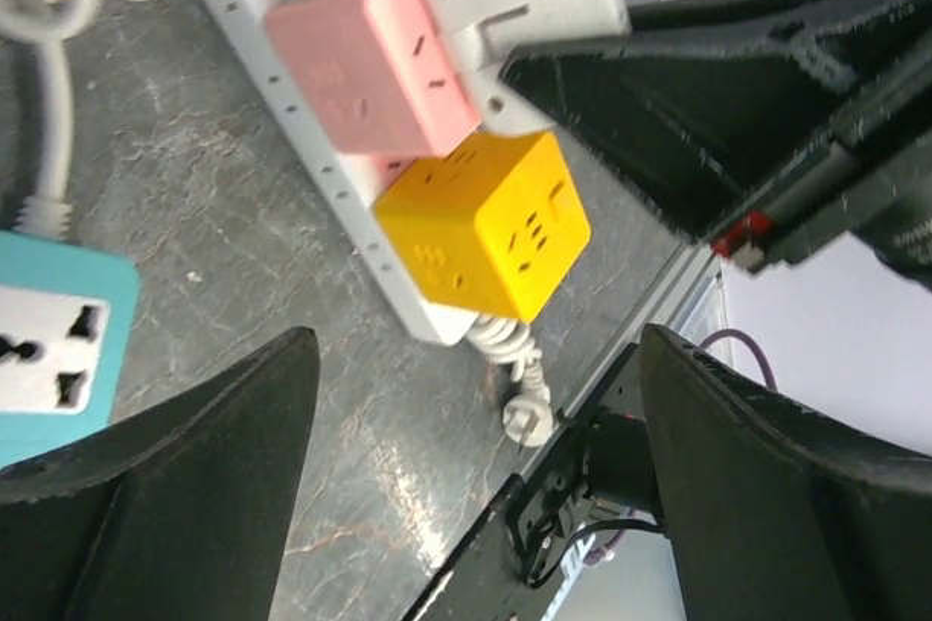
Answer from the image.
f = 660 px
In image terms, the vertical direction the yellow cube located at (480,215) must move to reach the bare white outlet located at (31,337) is down.
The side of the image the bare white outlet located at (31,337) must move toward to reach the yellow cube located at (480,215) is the right.
